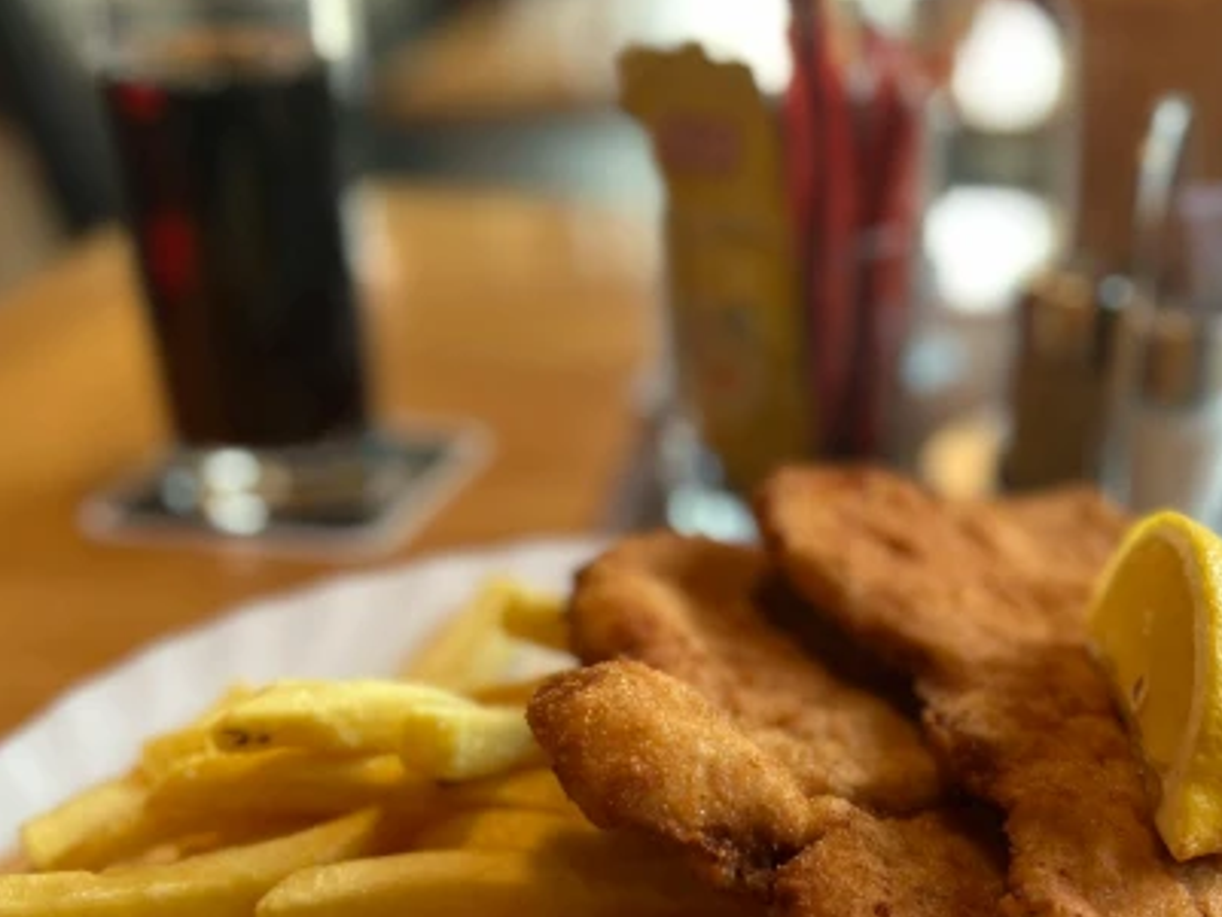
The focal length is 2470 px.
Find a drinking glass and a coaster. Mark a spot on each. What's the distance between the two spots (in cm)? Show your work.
Drinking glass: pixel (245, 226), depth ≈ 60.3 cm
Coaster: pixel (306, 513), depth ≈ 62.0 cm
Gap across the image ≈ 7.0 cm
Depth gap = 62.0 - 60.3 = 1.7 cm
Straight-line distance = sqrt(gap across the image^2 + depth gap^2) = sqrt(7.0^2 + 1.7^2) = 7.2 cm
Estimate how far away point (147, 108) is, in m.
0.585
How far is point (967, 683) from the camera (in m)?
0.416
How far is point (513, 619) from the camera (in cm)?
45.1
